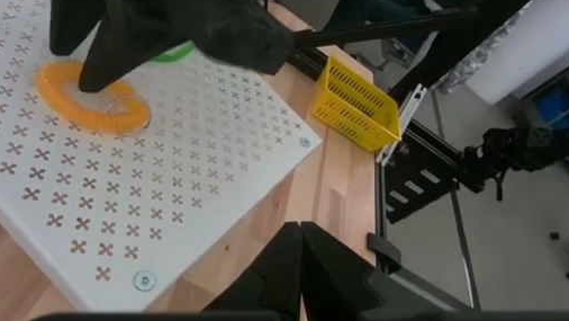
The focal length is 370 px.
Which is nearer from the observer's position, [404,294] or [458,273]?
[404,294]

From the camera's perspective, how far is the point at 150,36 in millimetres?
190

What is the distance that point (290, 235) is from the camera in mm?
93

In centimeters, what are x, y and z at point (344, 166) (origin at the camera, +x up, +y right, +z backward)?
(-0.9, 9.0, -55.6)

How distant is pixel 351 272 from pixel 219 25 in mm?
98

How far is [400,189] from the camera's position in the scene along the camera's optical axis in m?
0.787

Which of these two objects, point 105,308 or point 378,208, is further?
point 378,208

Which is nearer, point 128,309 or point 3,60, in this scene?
point 128,309

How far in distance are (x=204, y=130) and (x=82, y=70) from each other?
0.253ft

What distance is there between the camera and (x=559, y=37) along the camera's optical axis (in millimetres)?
3756

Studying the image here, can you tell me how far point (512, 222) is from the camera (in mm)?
2883

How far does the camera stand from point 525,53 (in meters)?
3.911

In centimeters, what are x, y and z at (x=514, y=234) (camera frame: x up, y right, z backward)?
(-56.0, 172.8, -277.6)

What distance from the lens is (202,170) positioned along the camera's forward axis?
215mm

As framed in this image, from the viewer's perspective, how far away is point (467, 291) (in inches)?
80.62

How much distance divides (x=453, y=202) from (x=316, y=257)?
276.2cm

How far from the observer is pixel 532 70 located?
13.048 ft

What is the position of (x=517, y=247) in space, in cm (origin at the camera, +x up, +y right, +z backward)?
(-63.6, 170.6, -269.8)

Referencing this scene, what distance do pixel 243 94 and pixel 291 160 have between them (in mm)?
65

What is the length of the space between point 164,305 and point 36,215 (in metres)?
0.173

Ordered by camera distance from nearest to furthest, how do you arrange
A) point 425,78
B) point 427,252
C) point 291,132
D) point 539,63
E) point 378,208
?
point 291,132, point 378,208, point 425,78, point 427,252, point 539,63

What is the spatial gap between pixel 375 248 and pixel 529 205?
3462 mm

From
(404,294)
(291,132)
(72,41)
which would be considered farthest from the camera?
(291,132)
